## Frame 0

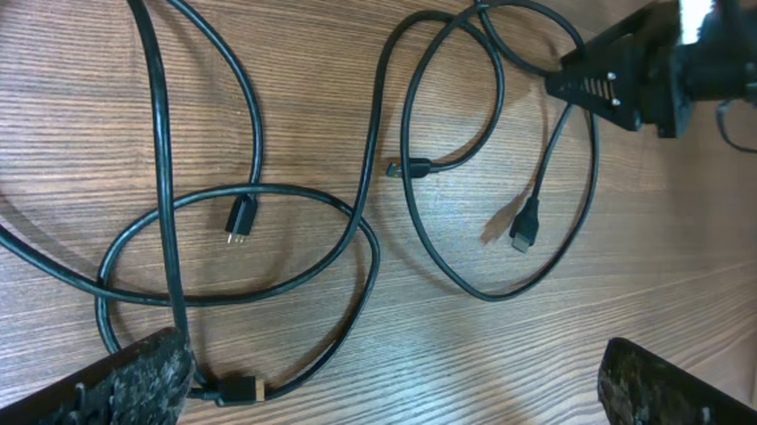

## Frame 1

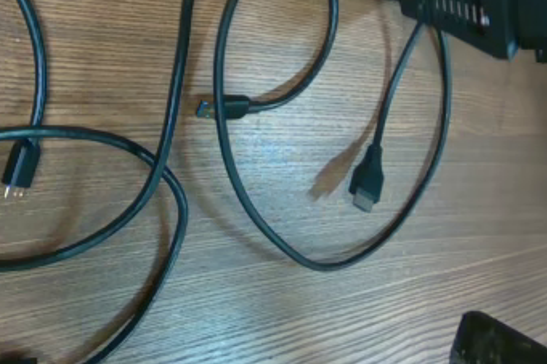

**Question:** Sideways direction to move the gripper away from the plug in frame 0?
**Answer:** left

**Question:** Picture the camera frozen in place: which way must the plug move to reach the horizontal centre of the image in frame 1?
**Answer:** left

